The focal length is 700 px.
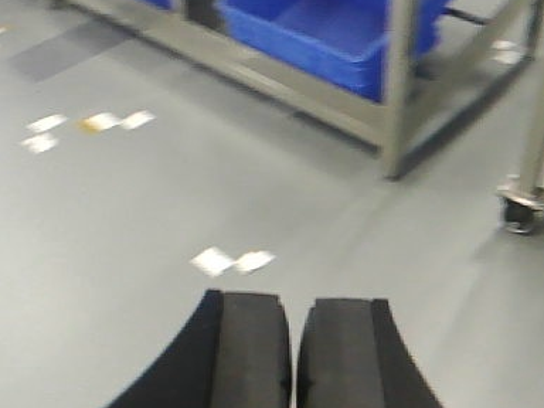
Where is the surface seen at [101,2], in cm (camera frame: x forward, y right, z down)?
(209.9, -51.2, -60.7)

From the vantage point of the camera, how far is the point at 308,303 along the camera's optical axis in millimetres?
1277

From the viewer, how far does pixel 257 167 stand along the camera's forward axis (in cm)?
162.2

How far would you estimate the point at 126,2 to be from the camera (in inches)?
79.72

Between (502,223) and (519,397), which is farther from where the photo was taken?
(502,223)

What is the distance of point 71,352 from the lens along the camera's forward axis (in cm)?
128.7

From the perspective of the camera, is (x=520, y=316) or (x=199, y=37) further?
(x=199, y=37)

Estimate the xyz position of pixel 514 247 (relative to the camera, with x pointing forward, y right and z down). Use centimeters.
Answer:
(138.5, 48.0, 8.5)

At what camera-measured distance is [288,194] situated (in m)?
1.551

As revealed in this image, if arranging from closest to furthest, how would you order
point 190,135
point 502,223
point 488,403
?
point 488,403 < point 502,223 < point 190,135

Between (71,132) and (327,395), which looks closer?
(327,395)

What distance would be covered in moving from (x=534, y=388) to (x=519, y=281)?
226 mm

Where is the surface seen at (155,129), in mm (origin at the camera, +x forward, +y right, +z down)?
(1771, -296, -189)

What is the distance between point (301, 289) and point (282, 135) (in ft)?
1.704

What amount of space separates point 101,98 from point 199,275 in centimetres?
74.5

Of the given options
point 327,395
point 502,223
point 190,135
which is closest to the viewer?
point 327,395

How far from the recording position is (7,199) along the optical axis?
1.616 m

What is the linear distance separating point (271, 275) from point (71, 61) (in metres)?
1.056

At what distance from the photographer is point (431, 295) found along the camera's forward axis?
4.311 feet

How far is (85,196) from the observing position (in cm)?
159.9

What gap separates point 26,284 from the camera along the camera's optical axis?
142.4 centimetres

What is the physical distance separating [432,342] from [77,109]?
1.136m

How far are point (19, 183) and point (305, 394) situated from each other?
1.665 meters
